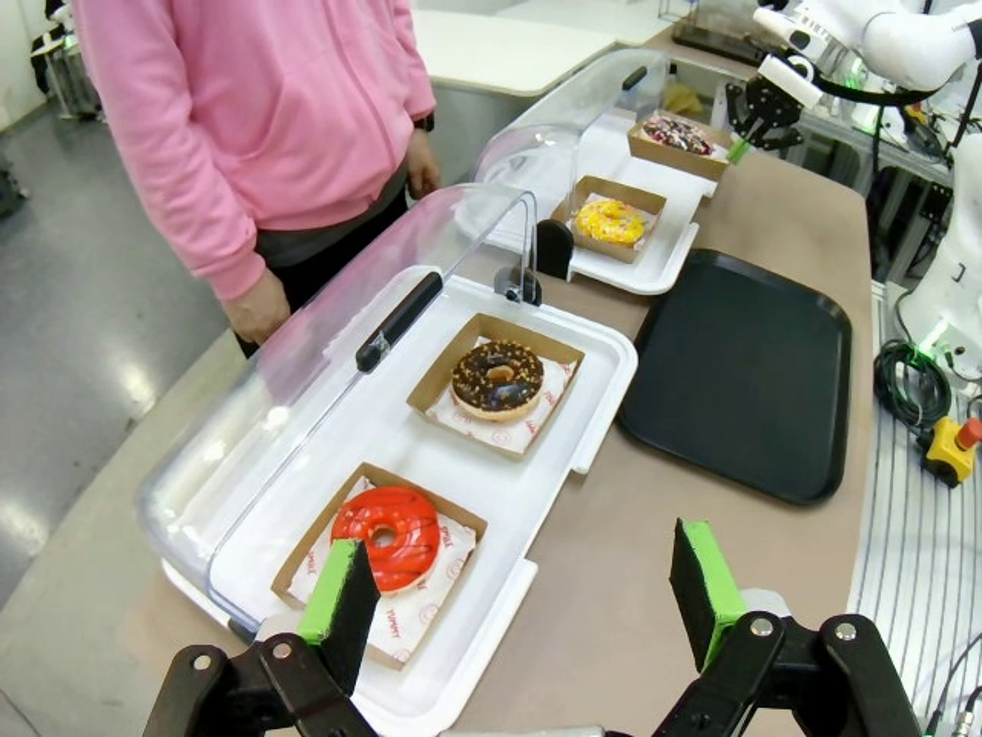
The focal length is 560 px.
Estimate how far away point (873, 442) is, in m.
0.697
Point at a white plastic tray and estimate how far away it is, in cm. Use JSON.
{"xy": [605, 157], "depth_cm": 88.3}
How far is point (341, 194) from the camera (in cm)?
66.3
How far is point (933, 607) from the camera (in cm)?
52.6
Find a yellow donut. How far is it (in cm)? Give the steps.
Location: (608, 221)
Edges: (579, 212), (644, 230)
Size in the image = √((644 - 579)² + (230 - 212)²) = 67 px
Physical size ≈ 9.2 cm
Distance from the camera = focal length · physical size / size in the image = 560 · 9.2 / 67 = 76.9 cm
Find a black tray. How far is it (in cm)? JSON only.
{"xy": [738, 392], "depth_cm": 58.0}
